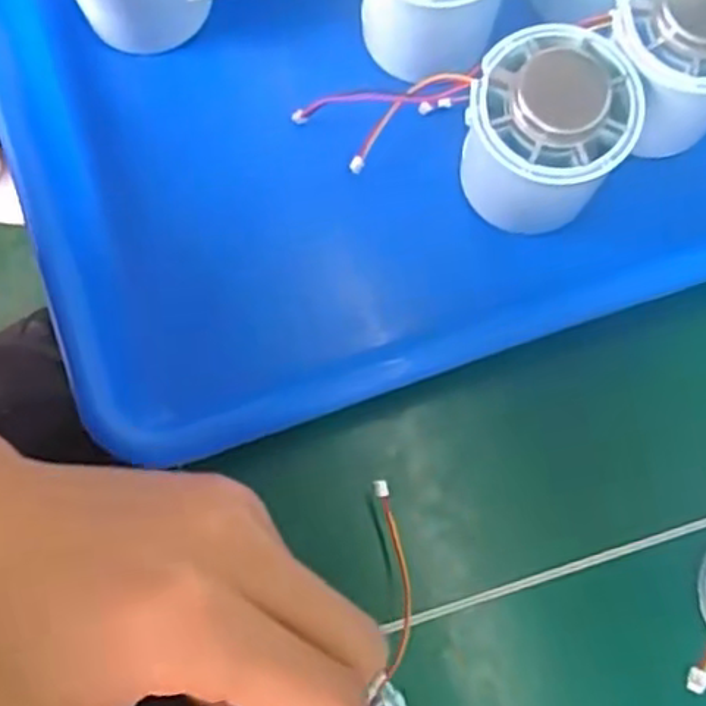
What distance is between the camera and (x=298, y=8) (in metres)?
0.34

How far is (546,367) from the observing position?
33.7cm

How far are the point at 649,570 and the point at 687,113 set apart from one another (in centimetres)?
15.9

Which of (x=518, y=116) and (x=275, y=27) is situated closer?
(x=518, y=116)

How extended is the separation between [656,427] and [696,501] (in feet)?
0.10

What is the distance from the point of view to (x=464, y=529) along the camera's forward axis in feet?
1.00

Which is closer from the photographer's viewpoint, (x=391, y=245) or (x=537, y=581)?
(x=537, y=581)

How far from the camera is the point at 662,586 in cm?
29.7

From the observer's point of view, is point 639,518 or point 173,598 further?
point 639,518

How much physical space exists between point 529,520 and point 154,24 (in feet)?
0.76

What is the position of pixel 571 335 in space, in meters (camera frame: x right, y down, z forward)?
(0.087, -0.007, 0.341)

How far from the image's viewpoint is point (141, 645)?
0.16 m

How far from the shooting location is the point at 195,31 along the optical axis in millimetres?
338

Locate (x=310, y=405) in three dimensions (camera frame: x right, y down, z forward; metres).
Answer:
(-0.014, 0.018, 0.289)

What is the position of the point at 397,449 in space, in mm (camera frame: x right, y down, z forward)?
(16, 36, 316)

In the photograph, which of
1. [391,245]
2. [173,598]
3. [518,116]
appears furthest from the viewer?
[391,245]

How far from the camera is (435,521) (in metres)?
0.31

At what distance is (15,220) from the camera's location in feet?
3.61

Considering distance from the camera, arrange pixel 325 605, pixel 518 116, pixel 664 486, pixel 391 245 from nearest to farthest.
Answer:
pixel 325 605
pixel 518 116
pixel 664 486
pixel 391 245

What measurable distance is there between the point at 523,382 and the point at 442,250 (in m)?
0.06

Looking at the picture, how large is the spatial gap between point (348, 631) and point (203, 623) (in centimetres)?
3.9

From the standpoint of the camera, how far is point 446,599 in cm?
29.8

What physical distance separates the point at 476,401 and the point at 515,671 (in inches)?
3.91
